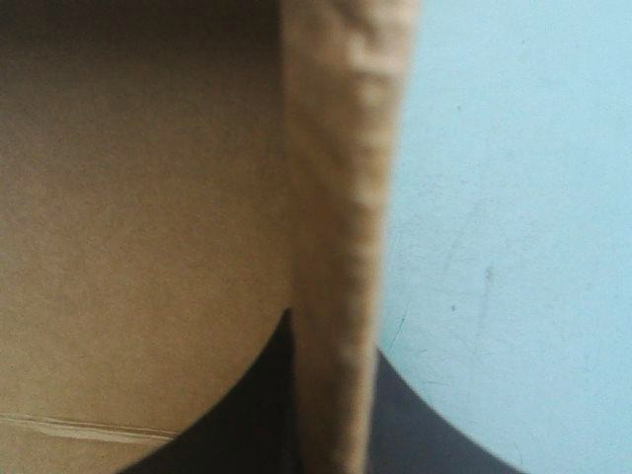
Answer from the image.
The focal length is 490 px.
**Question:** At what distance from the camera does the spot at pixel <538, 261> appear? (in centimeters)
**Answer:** 36.5 cm

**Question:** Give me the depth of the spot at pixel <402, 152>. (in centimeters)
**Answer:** 41.3 cm

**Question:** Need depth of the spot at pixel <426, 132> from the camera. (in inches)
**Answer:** 16.4 in

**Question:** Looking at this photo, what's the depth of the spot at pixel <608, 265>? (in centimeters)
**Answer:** 35.7 cm

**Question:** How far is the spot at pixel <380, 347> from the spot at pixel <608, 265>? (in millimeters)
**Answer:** 176 mm

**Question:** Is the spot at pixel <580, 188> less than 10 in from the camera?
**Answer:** nope

